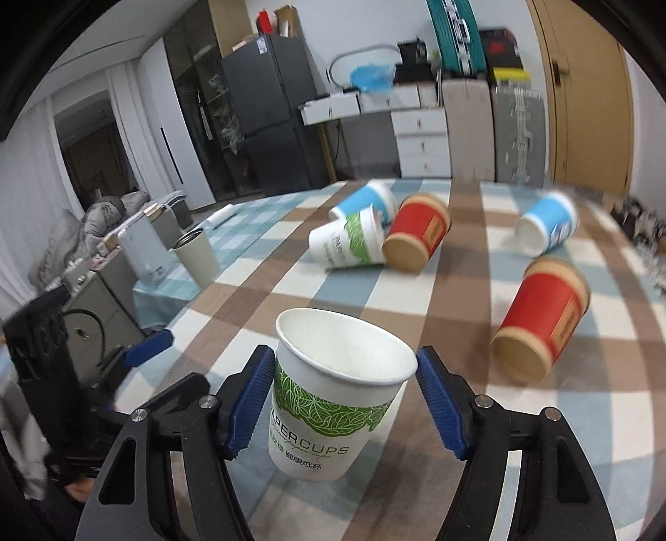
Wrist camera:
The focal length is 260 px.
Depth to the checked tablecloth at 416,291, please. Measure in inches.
Its depth is about 10.9 in.
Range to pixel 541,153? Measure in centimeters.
The depth is 107.8 cm.
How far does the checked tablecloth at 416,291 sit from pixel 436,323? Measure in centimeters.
About 5.1 cm.
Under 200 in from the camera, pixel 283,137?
Yep.
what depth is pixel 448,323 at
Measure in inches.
Approximately 9.1 in.
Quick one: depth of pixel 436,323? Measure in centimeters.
Depth: 23.6 cm.
